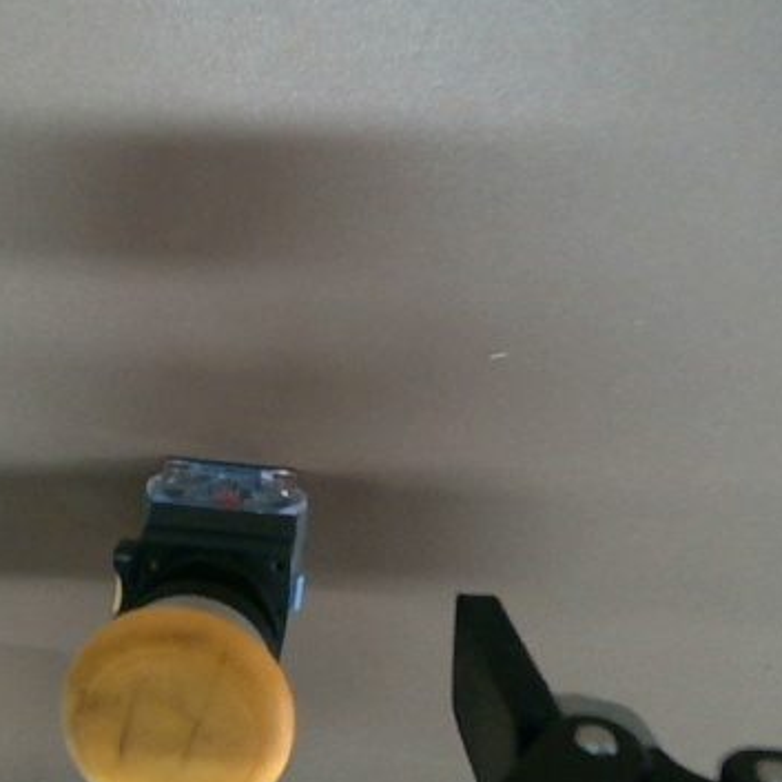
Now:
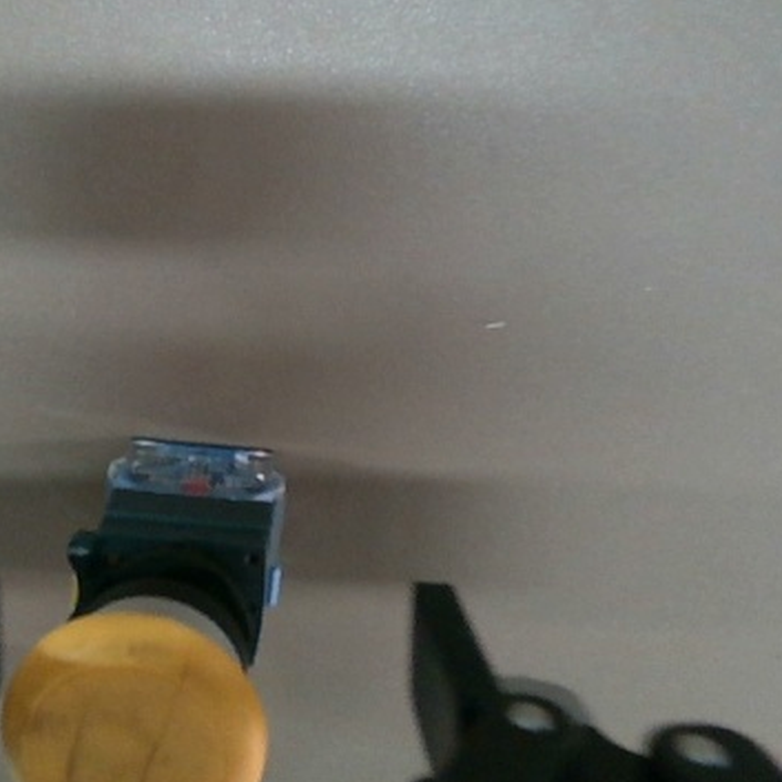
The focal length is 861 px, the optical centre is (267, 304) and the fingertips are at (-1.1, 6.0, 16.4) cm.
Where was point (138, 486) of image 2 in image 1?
[174, 500]
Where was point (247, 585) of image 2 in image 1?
[274, 589]
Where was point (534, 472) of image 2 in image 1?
[541, 488]
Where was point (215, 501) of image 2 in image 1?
[244, 514]
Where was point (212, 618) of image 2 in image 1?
[244, 615]
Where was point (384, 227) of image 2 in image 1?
[396, 262]
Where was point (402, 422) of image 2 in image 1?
[416, 441]
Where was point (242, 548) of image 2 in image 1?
[269, 556]
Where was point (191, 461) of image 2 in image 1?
[221, 479]
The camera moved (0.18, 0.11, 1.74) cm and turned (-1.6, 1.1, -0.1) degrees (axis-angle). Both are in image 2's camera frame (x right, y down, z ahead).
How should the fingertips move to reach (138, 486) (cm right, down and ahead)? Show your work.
In image 1: (174, 500)
Lens distortion: small
Without the rotation = (174, 500) rotated by (1.6, -1.1, 0.1) degrees = (158, 475)
Shift in x = 158 - 138 = 20 px
Pixels from centre = 158 - 267 = -109 px
Depth = (focal length * move right - pixels from centre * move ahead) / shift = (861 * 0.18 - (-109) * 1.74) / 20 = (154.98 - (-189.66)) / 20 = 344.64 / 20 = 17.2 cm
Right of the camera = (x - centre x) * depth / focal length = (138 - 267) * 17.2 / 861 = -2.6 cm
Down from the camera = (y - centre y) * depth / focal length = (486 - 304) * 17.2 / 861 = 3.6 cm
From the fingertips = (right, down, depth) - fingertips = (-2.6, 3.6, 17.2) - (-1.1, 6.0, 16.4) = (-1.5, -2.4, 0.8) cm
Between the fingers? no
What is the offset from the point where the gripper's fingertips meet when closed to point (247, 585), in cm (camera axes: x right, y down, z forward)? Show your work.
In image 1: (274, 589)
Lens distortion: small
Without the rotation = (274, 589) rotated by (1.6, -1.1, 0.1) degrees = (257, 563)
Shift in y = 563 - 585 = -22 px
Pixels from centre = 563 - 304 = 259 px
Depth = (focal length * move down - pixels from centre * move ahead) / shift = (861 * 0.11 - 259 * 1.74) / (-22) = (94.71 - 450.66) / (-22) = -355.95 / (-22) = 16.2 cm
Right of the camera = (x - centre x) * depth / focal length = (247 - 267) * 16.2 / 861 = -0.4 cm
Down from the camera = (y - centre y) * depth / focal length = (585 - 304) * 16.2 / 861 = 5.3 cm
From the fingertips = (right, down, depth) - fingertips = (-0.4, 5.3, 16.2) - (-1.1, 6.0, 16.4) = (0.7, -0.7, -0.2) cm
Between the fingers? yes
